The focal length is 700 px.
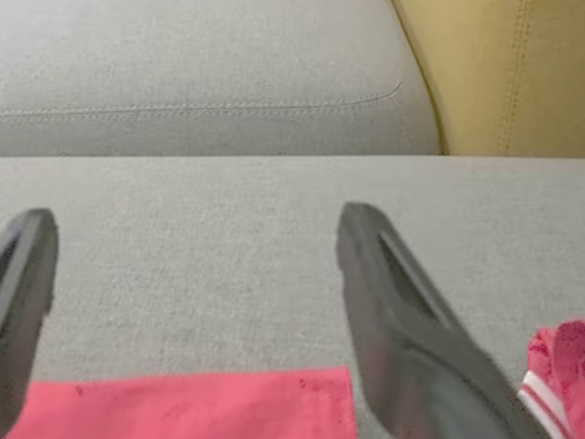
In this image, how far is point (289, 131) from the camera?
62.6cm

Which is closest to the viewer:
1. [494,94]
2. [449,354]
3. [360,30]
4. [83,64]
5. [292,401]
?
[449,354]

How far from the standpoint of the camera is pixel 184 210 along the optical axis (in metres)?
0.403

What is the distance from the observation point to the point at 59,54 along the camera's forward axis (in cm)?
67.3

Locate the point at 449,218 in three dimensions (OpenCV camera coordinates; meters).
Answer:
(0.083, -0.001, 0.397)

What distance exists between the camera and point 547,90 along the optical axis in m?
0.568

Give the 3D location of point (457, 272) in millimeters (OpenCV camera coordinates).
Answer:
(77, 25, 353)

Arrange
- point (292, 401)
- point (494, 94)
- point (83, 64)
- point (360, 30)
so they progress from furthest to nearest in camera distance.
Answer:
point (360, 30) > point (83, 64) > point (494, 94) > point (292, 401)

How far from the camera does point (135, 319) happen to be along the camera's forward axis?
1.048 feet

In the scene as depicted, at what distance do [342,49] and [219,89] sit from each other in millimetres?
136

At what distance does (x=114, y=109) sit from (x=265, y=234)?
306mm

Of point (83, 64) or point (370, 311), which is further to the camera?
point (83, 64)

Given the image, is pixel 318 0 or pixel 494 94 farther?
pixel 318 0

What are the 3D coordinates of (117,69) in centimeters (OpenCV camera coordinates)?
(-16.7, -14.4, 65.0)

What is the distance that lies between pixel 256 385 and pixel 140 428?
0.046 metres

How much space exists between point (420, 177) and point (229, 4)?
398 mm

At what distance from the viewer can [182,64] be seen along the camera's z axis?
0.654m

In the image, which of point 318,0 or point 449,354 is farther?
point 318,0

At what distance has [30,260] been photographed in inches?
3.69

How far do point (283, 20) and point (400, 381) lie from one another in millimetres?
674

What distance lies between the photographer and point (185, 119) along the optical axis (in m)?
0.622

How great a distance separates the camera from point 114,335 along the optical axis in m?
0.311

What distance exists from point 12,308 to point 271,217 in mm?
312
